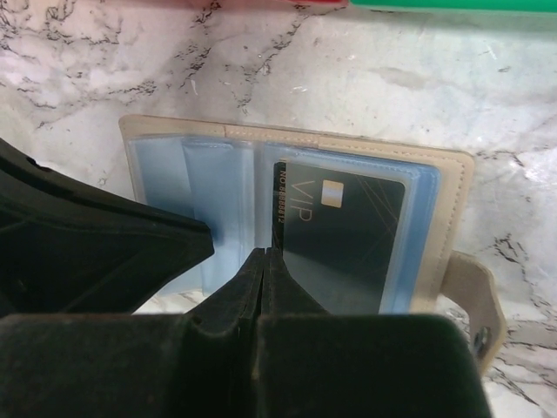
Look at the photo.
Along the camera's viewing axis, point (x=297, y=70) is one hundred thirty-four millimetres out.
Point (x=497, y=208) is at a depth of one hundred twenty-seven millimetres.
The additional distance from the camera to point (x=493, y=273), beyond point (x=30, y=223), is thirty-one millimetres.
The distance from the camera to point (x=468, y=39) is one hundred ten millimetres.
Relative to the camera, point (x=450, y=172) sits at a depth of one hundred twenty-eight millimetres.
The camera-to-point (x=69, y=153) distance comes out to two hundred five millimetres.
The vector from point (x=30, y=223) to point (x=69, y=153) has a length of one hundred seventeen millimetres.
